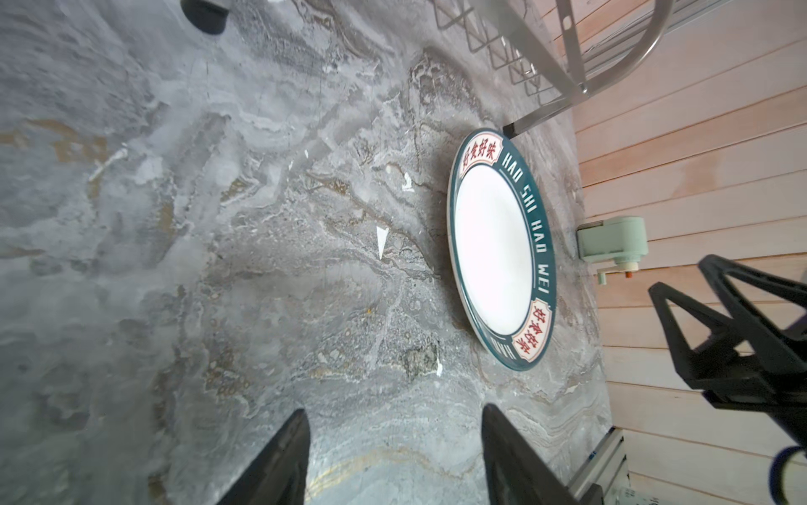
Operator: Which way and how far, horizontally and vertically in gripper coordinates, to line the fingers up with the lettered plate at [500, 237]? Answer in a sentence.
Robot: The alignment correction needed for the lettered plate at [500, 237] in the end effector's frame is 4.4 in to the right and 1.0 in down.
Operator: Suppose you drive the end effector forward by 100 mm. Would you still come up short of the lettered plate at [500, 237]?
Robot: yes
